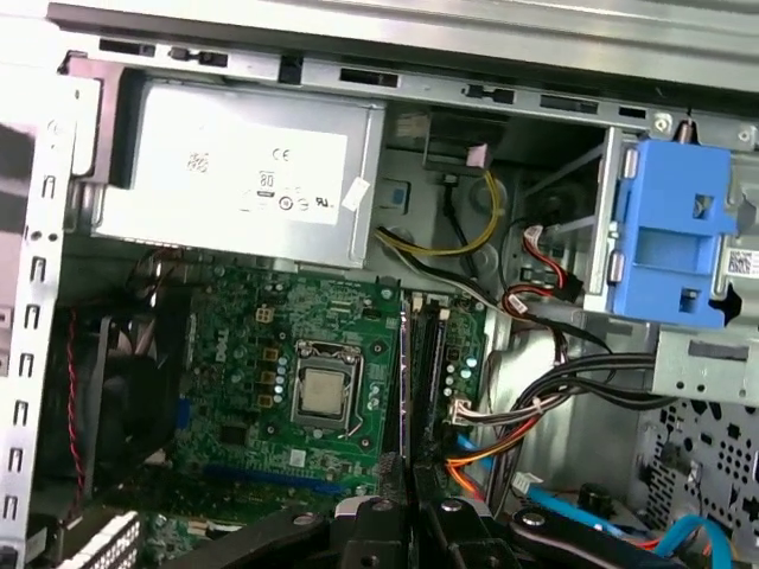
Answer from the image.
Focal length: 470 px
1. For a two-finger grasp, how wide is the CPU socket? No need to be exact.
2 in.
